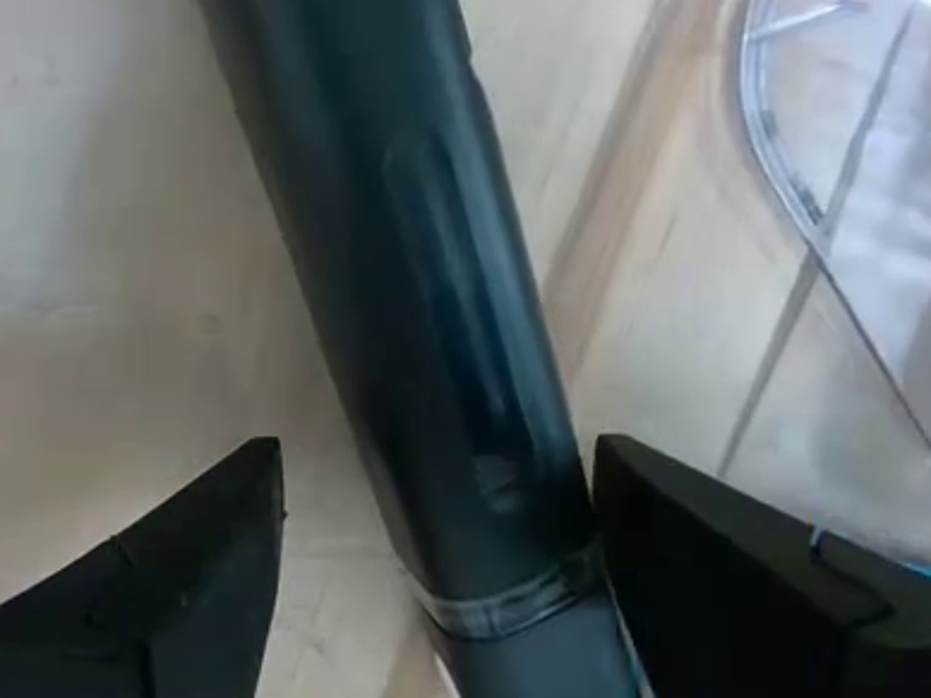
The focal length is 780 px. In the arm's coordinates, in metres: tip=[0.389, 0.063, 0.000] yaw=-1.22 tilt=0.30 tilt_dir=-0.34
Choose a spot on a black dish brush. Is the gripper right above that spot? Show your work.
Black dish brush: pixel (435, 399)
Where the gripper would land: (458, 481)
Error right in the picture ≈ -0.005 m
Error up in the picture ≈ 0.012 m
Picture right, in the arm's axes = (cos(yaw), sin(yaw)) = (cos(-1.22), sin(-1.22)) = (0.344, -0.939)
Picture up, in the arm's axes = (-sin(yaw), cos(yaw)) = (0.939, 0.344)
Move = error right × picture right + error up × picture up = -0.005 × (0.344, -0.939) + 0.012 × (0.939, 0.344) = (0.010, 0.009) m
New position = tip + move = (0.389, 0.063) + (0.010, 0.009) = (0.399, 0.072) m
Distance to move = √(0.010² + 0.009²) = 0.013 m
Lined up (within 0.02 m)? 0.013 < 0.02, so yes
